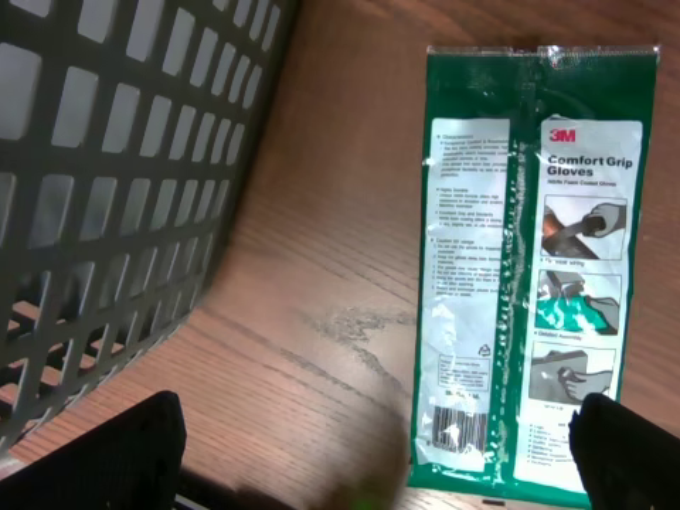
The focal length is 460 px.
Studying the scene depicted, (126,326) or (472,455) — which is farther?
(472,455)

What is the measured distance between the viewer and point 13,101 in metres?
0.131

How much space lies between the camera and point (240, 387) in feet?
1.188

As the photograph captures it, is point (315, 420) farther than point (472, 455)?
Yes

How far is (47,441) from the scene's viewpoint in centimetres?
41.0

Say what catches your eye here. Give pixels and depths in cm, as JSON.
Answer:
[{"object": "gloves", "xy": [534, 269], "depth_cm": 28.0}]

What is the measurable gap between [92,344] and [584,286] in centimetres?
27.0

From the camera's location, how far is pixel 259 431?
0.362 m

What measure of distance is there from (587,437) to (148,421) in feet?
0.277

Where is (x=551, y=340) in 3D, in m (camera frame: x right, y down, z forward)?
(0.134, 0.054, 0.280)

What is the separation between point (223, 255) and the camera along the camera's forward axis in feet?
1.157

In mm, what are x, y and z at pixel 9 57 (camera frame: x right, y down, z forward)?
(-86, -52, 126)

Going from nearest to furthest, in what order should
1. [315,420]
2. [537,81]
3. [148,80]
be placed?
[148,80]
[537,81]
[315,420]

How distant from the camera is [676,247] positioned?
280mm

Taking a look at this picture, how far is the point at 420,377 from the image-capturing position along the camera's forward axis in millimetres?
317

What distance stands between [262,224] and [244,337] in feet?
0.289

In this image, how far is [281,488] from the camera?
36.4 centimetres

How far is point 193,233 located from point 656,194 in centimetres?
29.1
